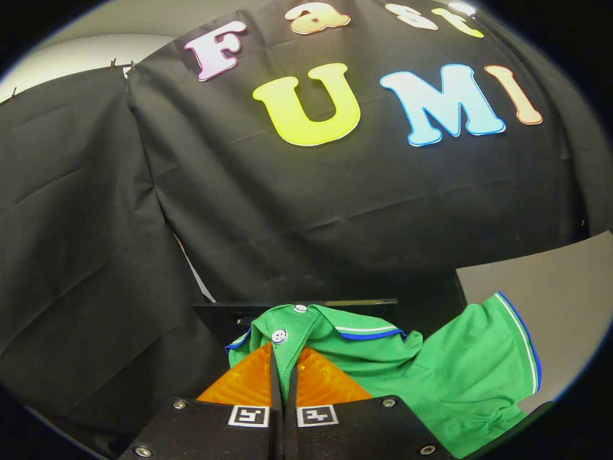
Please estimate how far point column 245, row 199 lies from the black cloth wall at pixel column 108, row 250. Answer in a sentence.
=> I get 510 mm.
how far away is point column 267, row 165 from the camera in this shot
Tell me briefly.
=> Somewhere near 743 mm.
Checking: how far is the black cloth wall at pixel column 108, row 250 from my camera right now? Tell me briefly.
=> Looks like 556 mm.
Point column 305, row 388 closer than point column 102, row 146? (yes/no)
=> yes
How far from the camera would you say point column 155, row 110 is? Tell me briefly.
=> About 654 mm from the camera.
